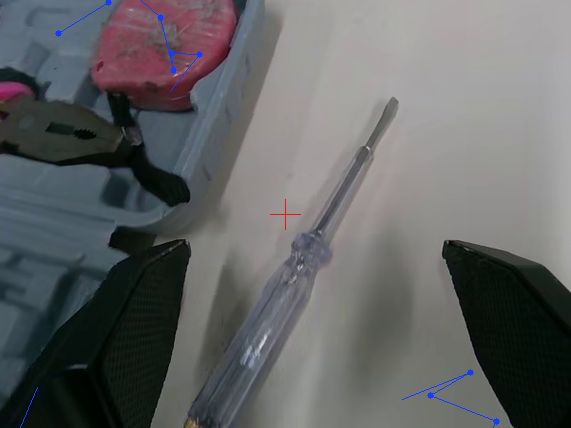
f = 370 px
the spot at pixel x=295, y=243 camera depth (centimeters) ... 11.7
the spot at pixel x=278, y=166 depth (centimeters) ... 13.7
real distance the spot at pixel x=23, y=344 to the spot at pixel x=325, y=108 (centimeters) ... 12.8
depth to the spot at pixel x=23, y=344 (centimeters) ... 10.7
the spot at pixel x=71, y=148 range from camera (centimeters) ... 13.0
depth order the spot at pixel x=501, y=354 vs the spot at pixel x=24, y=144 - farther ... spot at pixel x=24, y=144
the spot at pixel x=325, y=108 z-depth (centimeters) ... 14.3
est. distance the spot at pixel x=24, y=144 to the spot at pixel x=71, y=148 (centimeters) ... 2.0
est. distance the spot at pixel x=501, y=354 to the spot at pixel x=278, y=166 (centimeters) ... 9.1
